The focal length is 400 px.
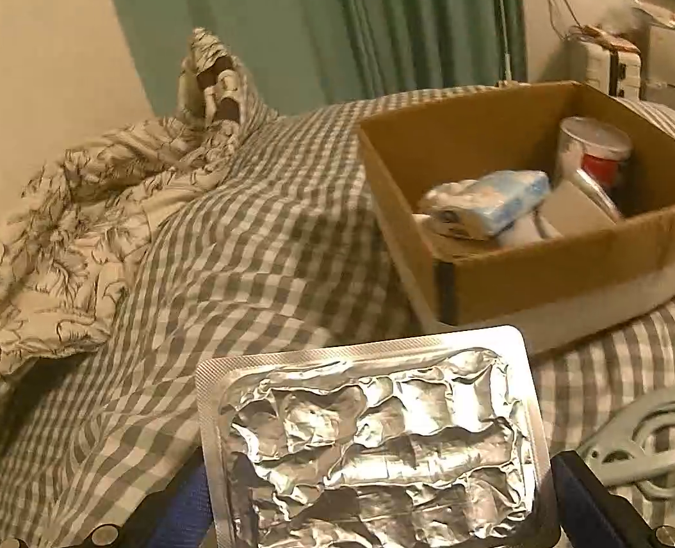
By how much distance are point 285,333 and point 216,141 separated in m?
0.317

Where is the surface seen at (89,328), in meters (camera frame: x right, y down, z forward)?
(-0.248, 0.042, 0.334)

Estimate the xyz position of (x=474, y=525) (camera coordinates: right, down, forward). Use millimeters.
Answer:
(33, 61, 78)

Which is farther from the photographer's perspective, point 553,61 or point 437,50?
point 437,50

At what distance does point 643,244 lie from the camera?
0.161m

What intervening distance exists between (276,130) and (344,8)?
5.492ft

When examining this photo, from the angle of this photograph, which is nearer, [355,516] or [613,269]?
[355,516]

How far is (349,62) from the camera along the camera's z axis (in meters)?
1.927

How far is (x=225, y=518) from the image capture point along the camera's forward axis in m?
0.082

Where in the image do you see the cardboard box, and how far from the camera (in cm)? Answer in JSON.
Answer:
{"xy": [562, 275], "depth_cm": 16.6}

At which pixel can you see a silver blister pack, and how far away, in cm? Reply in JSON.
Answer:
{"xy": [376, 461], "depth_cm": 8.7}

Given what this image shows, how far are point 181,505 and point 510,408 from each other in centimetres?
8.7

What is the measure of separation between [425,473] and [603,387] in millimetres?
180

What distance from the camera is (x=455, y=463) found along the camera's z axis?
8.6 cm

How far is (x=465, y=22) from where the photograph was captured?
5.715ft

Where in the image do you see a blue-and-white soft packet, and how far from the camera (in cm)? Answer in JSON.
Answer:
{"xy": [492, 201], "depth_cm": 22.5}

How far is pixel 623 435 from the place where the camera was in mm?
163

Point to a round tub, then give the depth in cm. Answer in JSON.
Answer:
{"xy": [594, 150], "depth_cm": 24.1}

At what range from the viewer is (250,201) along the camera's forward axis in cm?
37.7

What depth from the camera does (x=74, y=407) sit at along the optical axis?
0.981ft

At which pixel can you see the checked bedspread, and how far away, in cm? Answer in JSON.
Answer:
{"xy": [274, 262], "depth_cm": 31.1}

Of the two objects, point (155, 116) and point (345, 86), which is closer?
point (155, 116)
